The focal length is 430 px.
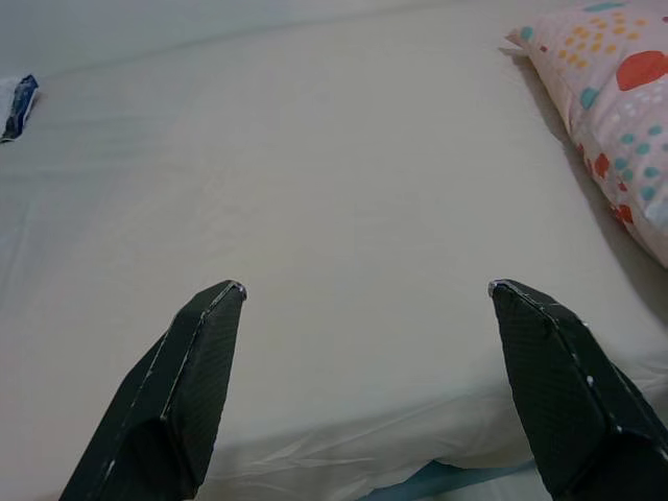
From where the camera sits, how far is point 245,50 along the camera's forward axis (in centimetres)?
85.2

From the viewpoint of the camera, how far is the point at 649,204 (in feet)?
1.367

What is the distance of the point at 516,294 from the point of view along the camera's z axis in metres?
0.102

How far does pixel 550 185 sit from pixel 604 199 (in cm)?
6.0

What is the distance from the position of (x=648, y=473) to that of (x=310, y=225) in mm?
473

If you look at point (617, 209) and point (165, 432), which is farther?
point (617, 209)

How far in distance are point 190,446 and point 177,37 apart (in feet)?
3.275

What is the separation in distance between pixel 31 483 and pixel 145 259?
243 mm

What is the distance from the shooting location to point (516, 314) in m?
0.101

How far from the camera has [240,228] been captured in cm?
53.6

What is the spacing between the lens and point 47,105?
0.827 meters

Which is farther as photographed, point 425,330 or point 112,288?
point 112,288

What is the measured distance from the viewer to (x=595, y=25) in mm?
593

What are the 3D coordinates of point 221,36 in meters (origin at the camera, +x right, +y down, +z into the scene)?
(-0.249, -0.459, 0.906)

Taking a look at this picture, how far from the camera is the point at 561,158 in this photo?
56.3 cm

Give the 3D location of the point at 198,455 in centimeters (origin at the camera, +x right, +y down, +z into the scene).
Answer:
(-2.6, 3.6, 7.9)

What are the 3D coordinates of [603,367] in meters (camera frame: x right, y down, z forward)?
(0.045, 0.020, 0.076)

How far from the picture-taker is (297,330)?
427 millimetres

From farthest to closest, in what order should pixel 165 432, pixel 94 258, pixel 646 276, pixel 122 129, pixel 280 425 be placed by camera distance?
pixel 122 129 → pixel 94 258 → pixel 646 276 → pixel 280 425 → pixel 165 432

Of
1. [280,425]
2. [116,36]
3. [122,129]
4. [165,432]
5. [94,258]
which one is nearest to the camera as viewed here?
[165,432]

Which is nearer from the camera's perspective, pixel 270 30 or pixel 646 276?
pixel 646 276

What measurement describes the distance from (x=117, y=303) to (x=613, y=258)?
1.753 feet

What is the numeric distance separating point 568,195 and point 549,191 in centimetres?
2.1
